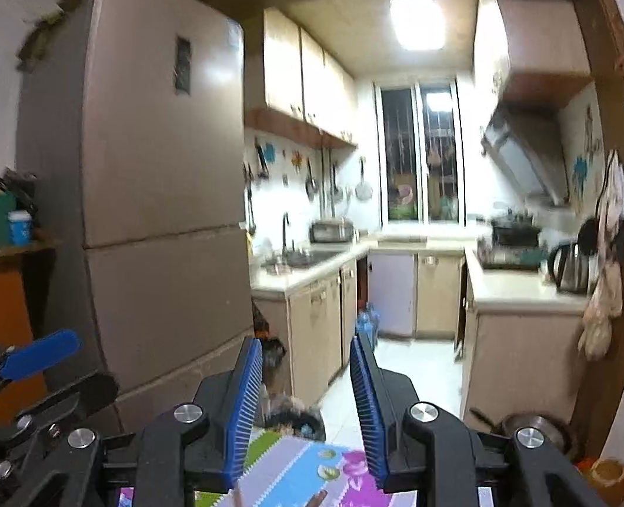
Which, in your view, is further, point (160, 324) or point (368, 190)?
point (368, 190)

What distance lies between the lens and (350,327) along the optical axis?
2461 millimetres

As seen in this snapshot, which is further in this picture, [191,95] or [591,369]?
[591,369]

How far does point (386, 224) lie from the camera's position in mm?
3289

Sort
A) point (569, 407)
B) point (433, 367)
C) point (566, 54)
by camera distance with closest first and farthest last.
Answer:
1. point (566, 54)
2. point (569, 407)
3. point (433, 367)

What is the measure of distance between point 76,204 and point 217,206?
16.51 inches

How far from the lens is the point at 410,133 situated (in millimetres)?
3113

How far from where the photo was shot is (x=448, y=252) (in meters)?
2.618

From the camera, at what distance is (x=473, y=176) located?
2.914 m

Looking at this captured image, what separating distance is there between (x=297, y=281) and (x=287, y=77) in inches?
44.01

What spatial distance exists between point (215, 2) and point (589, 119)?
5.490 feet

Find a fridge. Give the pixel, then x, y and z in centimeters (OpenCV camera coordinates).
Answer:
(152,178), at (-37.8, -17.8, 79.1)

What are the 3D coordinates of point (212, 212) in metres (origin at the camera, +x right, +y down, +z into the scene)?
(-0.281, -0.116, 0.989)

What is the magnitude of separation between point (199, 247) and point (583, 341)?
1302 millimetres

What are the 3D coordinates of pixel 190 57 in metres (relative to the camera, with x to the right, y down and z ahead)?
(-0.331, -0.536, 0.850)

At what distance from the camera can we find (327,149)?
3241 mm

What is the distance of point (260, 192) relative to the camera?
2.365 m

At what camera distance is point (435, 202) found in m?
3.171
